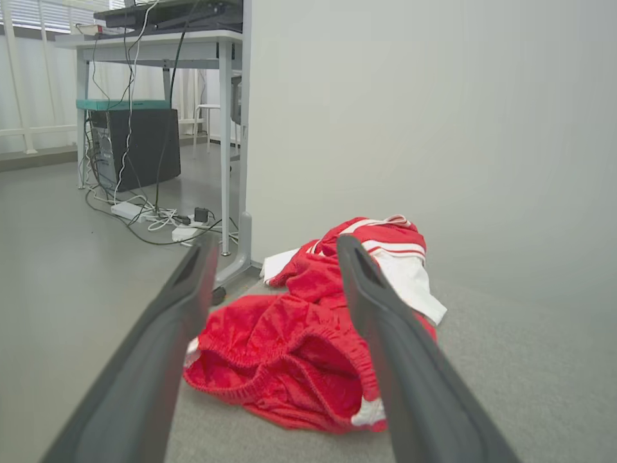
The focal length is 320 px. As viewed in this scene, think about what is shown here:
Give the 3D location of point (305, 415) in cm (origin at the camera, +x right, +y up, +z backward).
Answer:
(-0.2, -13.7, -23.6)

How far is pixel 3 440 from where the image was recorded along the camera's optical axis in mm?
563

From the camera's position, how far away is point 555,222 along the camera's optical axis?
642 mm

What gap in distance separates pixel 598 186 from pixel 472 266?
0.273 metres

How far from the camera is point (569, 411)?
0.270m

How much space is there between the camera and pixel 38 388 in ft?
2.233

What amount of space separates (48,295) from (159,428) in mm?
1249

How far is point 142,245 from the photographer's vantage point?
1.295m

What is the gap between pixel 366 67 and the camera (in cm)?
70.4

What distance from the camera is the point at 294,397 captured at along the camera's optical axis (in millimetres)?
237

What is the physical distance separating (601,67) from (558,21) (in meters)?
0.110

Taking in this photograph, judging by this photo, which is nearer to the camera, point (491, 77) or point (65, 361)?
point (491, 77)

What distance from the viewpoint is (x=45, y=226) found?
1387mm

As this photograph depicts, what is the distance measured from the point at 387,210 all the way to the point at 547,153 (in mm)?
328

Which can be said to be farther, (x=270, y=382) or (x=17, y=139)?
(x=17, y=139)

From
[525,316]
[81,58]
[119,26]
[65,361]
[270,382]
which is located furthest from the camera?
[81,58]

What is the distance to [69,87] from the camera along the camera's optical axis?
6.824ft

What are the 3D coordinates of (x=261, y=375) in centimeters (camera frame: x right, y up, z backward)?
(-3.6, -10.8, -23.7)

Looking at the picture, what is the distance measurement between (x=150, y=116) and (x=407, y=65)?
58.22 inches

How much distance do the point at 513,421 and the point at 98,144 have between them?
195.9 cm

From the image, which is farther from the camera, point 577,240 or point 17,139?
point 17,139

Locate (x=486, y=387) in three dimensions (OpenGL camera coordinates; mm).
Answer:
(158, -139, -288)

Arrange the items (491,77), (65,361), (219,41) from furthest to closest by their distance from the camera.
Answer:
(219,41), (65,361), (491,77)
